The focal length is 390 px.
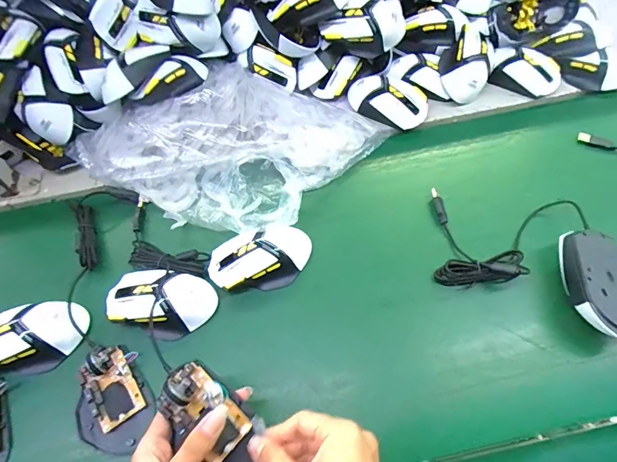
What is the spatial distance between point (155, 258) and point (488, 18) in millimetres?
596

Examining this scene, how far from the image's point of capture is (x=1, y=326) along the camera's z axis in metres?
0.408

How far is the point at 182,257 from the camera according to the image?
0.457 m

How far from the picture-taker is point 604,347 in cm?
40.6

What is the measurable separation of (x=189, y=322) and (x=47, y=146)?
336mm

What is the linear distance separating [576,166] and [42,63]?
0.721 meters

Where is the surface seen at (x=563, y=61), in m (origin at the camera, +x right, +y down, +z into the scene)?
(0.371, -0.247, 0.563)

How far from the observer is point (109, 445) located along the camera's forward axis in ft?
1.239

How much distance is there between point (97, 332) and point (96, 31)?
1.256 ft

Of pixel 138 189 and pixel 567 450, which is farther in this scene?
pixel 138 189

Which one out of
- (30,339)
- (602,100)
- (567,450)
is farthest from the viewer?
(602,100)

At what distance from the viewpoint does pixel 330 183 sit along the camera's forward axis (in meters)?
0.507

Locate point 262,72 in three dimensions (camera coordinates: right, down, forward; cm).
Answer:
(-6.9, -23.7, 57.9)

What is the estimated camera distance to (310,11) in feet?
1.727

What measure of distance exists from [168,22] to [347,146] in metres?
0.294

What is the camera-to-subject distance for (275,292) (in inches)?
17.65

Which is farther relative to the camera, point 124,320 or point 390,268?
point 390,268

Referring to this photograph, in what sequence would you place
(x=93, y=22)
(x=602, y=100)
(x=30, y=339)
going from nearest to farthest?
1. (x=30, y=339)
2. (x=93, y=22)
3. (x=602, y=100)

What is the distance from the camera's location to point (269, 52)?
1.877 ft

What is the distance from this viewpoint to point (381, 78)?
0.558 metres

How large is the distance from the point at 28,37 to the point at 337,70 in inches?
16.85

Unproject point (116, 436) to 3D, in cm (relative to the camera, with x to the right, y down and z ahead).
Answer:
(-18.9, 20.2, 38.1)

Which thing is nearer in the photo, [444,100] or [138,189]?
[138,189]
